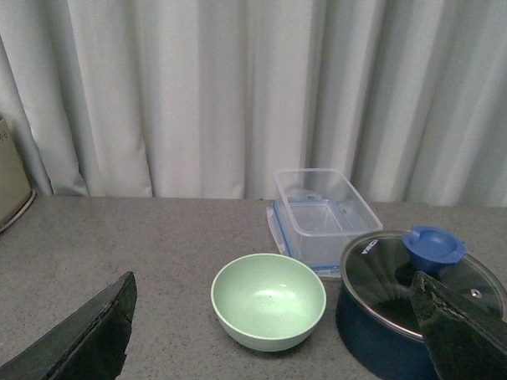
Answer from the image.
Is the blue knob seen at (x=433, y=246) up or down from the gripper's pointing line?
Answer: down
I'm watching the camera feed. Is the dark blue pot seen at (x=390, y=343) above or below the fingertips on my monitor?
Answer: below
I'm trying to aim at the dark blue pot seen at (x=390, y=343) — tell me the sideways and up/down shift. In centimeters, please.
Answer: 13.9 cm to the right, 21.0 cm down
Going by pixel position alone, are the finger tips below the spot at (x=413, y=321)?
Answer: no
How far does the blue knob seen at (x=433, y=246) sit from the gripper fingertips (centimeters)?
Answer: about 31.1 cm
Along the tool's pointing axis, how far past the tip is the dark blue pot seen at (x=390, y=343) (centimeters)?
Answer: about 13.7 cm
